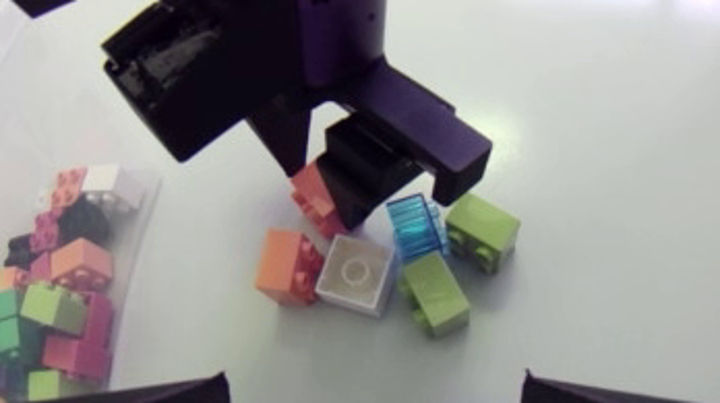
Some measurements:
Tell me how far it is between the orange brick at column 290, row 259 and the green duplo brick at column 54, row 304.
0.138m.
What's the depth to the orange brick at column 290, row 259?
0.227m.
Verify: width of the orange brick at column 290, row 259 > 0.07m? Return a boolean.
False
